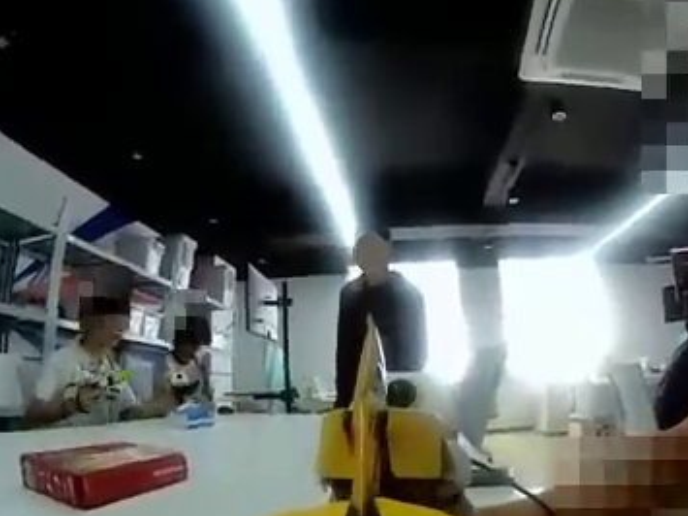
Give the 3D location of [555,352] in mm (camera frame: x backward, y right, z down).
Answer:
(-4279, 2481, 1054)

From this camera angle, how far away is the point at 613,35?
1477 millimetres

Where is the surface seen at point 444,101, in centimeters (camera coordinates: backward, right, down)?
(-275.5, 69.8, -114.2)

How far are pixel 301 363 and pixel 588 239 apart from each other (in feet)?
13.011

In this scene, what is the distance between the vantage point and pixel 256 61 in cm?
230.9

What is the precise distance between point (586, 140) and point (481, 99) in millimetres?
1129

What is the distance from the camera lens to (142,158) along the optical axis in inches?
120.99

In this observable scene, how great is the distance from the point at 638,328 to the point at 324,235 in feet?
13.285

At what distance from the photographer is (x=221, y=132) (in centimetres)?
294.6

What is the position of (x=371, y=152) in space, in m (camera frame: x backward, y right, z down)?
(-3.393, 0.217, -0.896)

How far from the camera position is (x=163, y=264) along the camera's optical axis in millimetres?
3483

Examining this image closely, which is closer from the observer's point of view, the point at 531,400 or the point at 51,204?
the point at 51,204

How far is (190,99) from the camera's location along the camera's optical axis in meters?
2.561

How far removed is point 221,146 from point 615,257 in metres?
4.777

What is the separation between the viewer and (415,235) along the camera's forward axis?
484.6 centimetres

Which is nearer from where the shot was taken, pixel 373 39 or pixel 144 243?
pixel 373 39

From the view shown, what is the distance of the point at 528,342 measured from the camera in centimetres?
442.4

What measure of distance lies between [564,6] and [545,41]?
0.277m

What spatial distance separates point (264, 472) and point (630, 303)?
514.7 centimetres

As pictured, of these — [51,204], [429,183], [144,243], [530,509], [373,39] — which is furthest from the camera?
[429,183]

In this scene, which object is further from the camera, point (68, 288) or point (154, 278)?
point (154, 278)

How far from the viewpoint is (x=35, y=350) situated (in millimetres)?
2219

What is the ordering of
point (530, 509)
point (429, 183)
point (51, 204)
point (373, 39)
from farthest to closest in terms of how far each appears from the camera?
point (429, 183) > point (51, 204) > point (373, 39) > point (530, 509)
